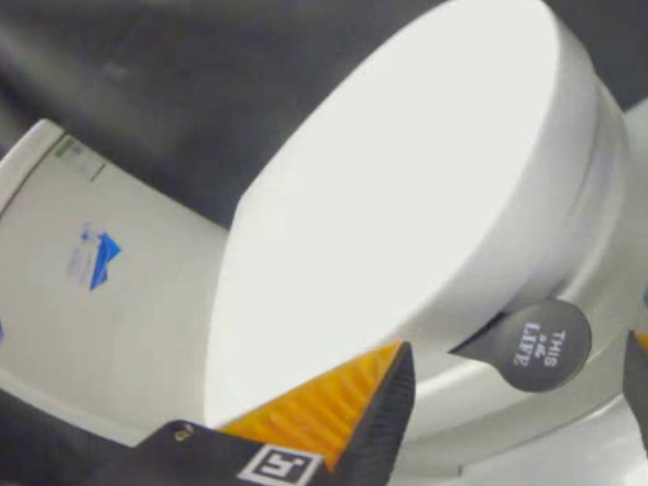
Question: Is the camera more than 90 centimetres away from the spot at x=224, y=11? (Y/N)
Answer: N.

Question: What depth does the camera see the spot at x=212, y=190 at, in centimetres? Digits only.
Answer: 85.7

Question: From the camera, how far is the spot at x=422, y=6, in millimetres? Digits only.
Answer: 559

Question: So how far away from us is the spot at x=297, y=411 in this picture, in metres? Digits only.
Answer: 0.113

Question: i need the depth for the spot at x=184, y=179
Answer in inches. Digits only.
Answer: 33.1

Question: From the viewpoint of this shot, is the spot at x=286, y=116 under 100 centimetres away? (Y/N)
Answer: Y.

